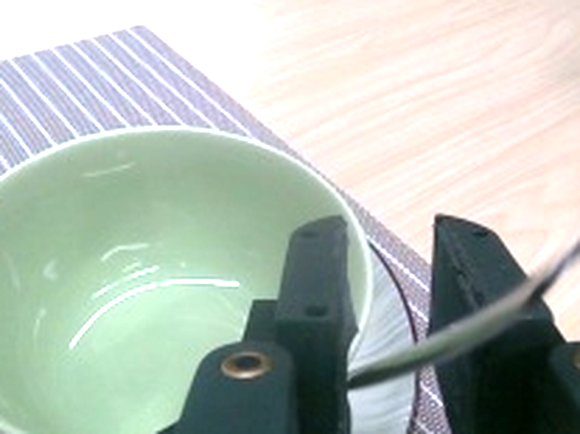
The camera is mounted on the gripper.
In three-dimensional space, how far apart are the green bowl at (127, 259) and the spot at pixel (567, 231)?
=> about 21.6 cm
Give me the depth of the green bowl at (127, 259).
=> about 22.9 cm
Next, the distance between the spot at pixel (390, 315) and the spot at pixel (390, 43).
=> about 26.1 cm
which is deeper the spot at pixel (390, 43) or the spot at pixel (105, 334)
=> the spot at pixel (390, 43)
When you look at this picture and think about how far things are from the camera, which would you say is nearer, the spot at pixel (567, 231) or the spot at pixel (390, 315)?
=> the spot at pixel (390, 315)
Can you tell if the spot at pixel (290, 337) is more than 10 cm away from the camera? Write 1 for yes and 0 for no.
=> 0
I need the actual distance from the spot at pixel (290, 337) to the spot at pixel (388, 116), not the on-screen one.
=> about 30.3 cm
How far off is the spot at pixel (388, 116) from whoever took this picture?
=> about 36.4 cm
